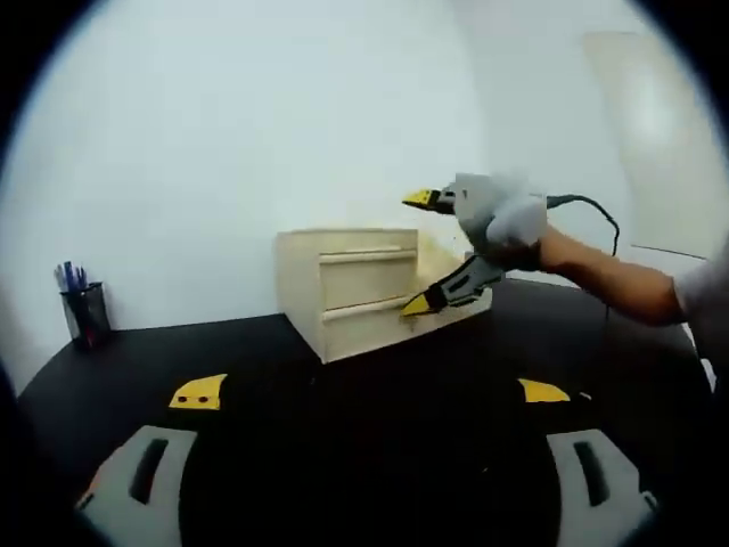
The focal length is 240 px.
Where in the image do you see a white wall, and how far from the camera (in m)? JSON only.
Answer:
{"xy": [229, 137], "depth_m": 0.328}

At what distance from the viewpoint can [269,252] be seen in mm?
407

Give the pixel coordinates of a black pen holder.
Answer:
(87,311)

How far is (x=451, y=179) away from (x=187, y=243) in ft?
2.15

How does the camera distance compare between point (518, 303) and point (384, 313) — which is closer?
point (384, 313)

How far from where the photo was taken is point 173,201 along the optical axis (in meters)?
0.30

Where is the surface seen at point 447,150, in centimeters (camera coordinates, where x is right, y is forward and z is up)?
(22.3, 60.1, 35.1)

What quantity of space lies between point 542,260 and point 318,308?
235 mm

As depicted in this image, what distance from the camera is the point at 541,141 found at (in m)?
0.53

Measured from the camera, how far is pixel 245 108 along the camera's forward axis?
32.9 cm

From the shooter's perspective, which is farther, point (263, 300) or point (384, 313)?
point (263, 300)

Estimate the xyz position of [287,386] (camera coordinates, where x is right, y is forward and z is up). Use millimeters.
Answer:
(-79, 206, -109)

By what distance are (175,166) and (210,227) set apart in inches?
5.33

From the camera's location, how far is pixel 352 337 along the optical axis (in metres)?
0.27

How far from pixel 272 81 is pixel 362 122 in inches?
8.68

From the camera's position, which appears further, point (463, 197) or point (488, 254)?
point (488, 254)

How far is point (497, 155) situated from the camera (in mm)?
679

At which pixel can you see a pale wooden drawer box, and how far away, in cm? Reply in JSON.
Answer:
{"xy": [347, 286], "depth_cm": 26.0}

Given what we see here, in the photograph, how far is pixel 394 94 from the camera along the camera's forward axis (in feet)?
1.59

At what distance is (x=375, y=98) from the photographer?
1.514 feet

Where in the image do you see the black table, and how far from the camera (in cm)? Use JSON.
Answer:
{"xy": [376, 457], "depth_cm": 12.5}
